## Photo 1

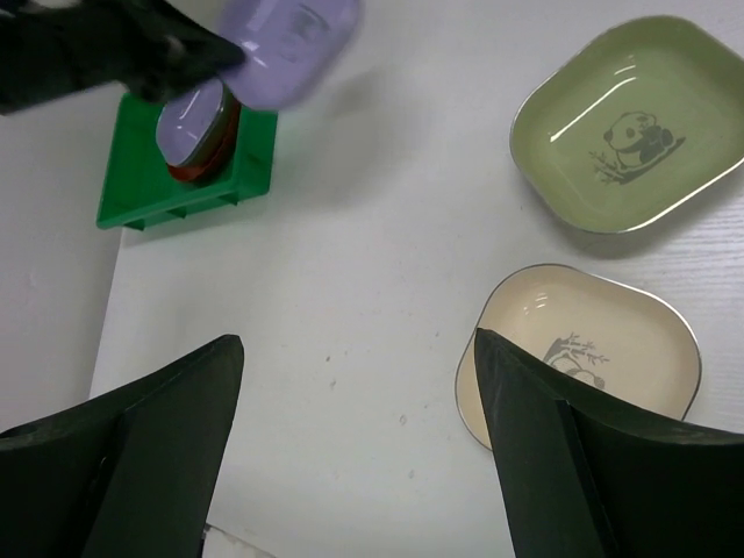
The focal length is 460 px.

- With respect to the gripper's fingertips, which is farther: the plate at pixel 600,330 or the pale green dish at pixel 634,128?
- the pale green dish
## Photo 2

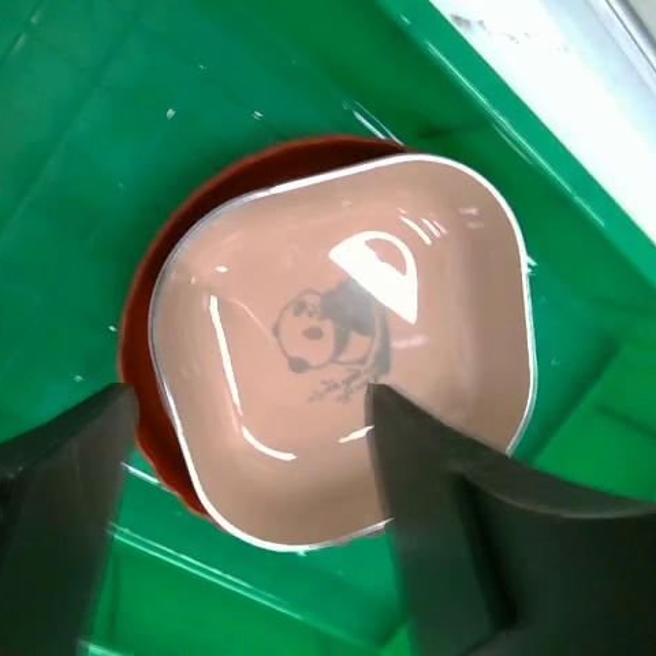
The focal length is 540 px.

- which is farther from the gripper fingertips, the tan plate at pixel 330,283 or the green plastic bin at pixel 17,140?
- the green plastic bin
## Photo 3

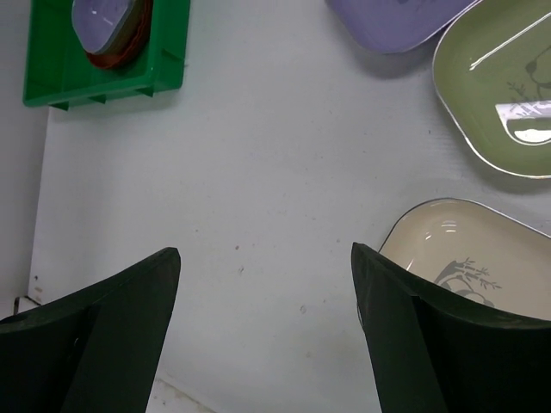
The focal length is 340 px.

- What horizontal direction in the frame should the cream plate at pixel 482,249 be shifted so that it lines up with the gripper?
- left
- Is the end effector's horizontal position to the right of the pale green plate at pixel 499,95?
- no
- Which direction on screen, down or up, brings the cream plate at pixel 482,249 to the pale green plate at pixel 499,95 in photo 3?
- up
